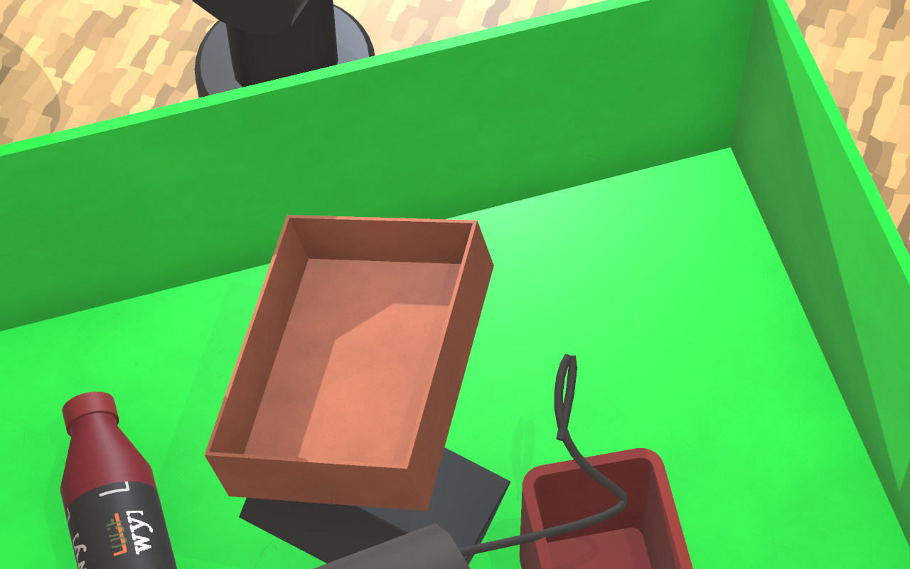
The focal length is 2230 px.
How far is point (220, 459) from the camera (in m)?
1.130
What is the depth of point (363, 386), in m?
1.179
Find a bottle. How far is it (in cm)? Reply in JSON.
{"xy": [110, 492], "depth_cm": 120.8}
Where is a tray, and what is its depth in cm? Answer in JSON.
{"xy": [352, 362], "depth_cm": 119.1}
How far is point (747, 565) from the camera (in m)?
1.240
